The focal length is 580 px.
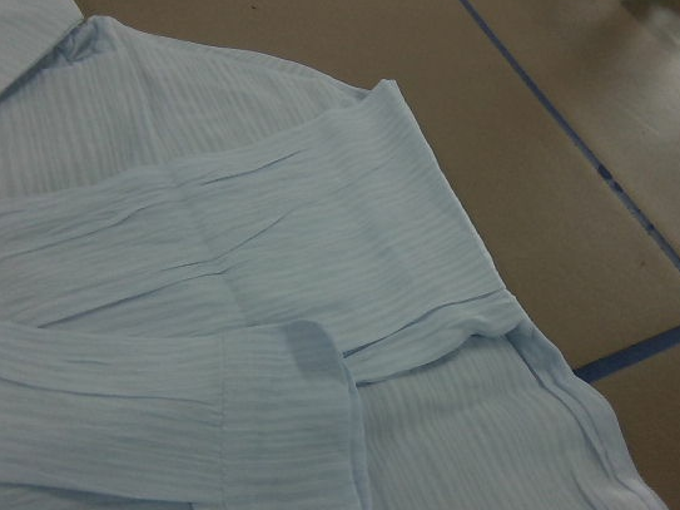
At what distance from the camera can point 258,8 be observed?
0.42 m

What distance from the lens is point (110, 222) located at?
10.87 inches

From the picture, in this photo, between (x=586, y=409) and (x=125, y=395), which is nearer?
(x=125, y=395)

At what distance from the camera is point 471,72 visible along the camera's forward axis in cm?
46.2

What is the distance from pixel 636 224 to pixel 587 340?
0.13 metres

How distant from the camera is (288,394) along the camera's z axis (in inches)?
9.89

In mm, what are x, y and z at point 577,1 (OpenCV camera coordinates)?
(254, -270, 620)

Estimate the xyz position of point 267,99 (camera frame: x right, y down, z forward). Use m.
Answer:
(-0.044, -0.095, 0.363)

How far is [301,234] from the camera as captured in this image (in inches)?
12.08

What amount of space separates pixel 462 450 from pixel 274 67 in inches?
10.38

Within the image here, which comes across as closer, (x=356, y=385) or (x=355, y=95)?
(x=356, y=385)

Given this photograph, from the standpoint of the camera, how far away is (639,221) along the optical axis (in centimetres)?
41.1

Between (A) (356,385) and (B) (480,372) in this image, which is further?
(B) (480,372)

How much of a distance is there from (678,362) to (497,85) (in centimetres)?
24.6

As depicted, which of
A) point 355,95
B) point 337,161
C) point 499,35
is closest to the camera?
point 337,161

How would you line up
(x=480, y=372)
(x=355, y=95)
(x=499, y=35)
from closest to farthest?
1. (x=480, y=372)
2. (x=355, y=95)
3. (x=499, y=35)

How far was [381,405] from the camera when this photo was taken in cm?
26.1

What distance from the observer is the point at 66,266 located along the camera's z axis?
0.26 metres

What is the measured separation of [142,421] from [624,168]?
0.40 metres

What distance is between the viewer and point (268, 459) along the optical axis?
23.2 centimetres

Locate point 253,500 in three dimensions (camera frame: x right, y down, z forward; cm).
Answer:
(-3.3, 9.3, 21.9)

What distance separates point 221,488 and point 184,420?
0.096ft

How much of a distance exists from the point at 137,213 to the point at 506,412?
20.2 cm
